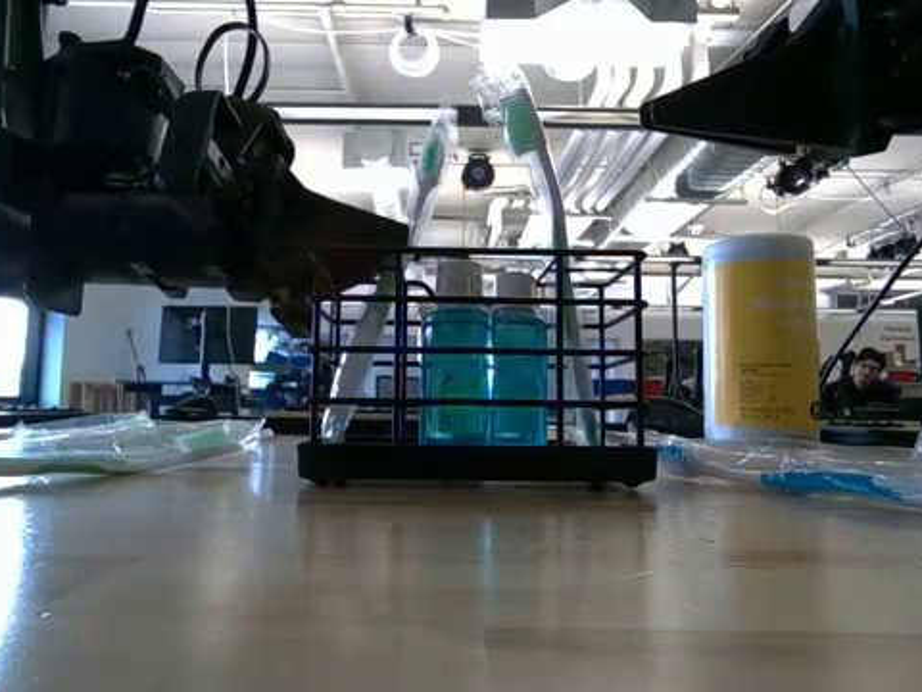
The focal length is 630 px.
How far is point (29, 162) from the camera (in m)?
0.35
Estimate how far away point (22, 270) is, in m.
0.37
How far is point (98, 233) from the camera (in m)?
0.34
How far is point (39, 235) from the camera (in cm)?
33.9
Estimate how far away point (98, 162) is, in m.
0.35
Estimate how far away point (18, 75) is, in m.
0.37
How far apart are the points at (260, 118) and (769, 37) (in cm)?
25.8
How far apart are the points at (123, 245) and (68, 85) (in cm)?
9.6
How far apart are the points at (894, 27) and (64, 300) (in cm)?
41.4
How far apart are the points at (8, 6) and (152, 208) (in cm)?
16.5
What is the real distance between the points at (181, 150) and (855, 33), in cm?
26.2
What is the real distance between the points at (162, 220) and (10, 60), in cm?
15.1
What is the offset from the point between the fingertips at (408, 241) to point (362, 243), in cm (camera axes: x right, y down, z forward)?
-2.3, 0.4, -1.9
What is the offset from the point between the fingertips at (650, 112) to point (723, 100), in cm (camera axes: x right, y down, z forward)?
2.3, 0.3, -2.1
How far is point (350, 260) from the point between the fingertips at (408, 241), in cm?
3.7
